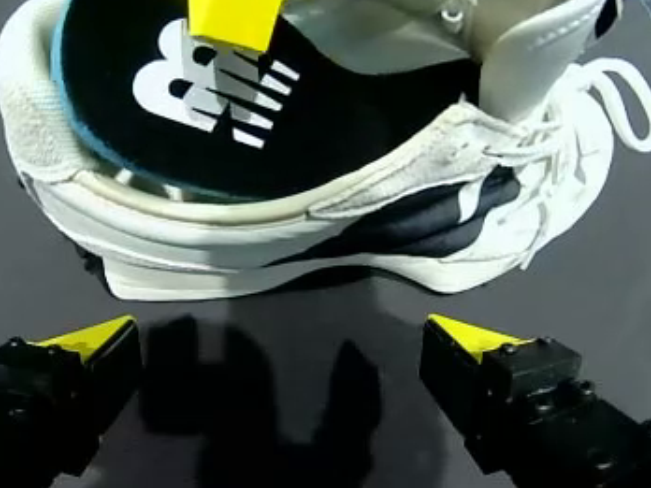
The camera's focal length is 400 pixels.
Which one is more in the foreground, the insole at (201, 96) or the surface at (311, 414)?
insole at (201, 96)
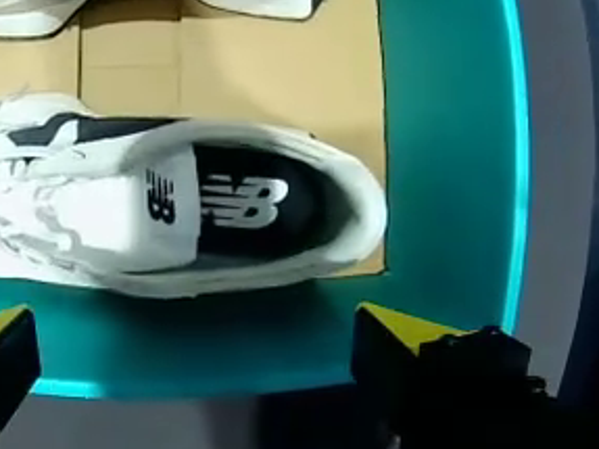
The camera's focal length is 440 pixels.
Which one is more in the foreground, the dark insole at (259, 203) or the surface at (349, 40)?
dark insole at (259, 203)
